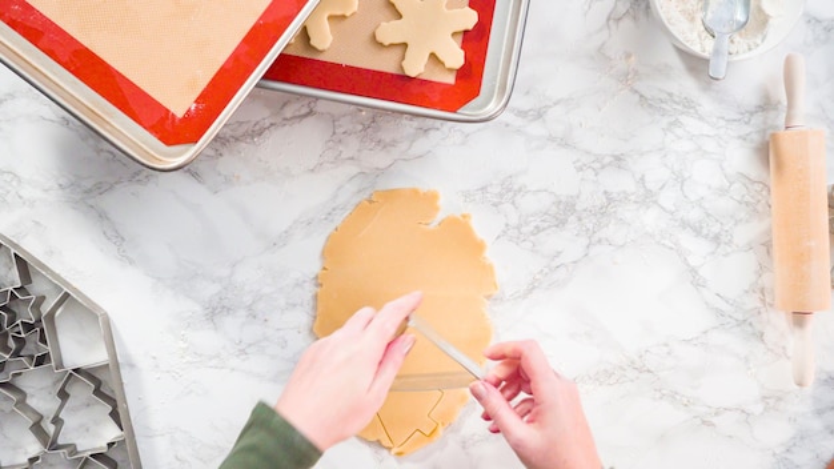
[request] What's the biggest dimension of the wooden rolling pin at x=800, y=221?
(A) 0.19 m
(B) 0.39 m
[reply] B
[request] Estimate the distance that separates the rolled out cookie dough at x=399, y=269 and the wooden rolling pin at x=800, y=221.
(A) 0.48 m
(B) 1.48 m
(C) 0.84 m
(D) 2.59 m
[reply] A
[request] How wide is the wooden rolling pin at x=800, y=221 from the gripper's point of view?
(A) 0.06 m
(B) 0.12 m
[reply] A
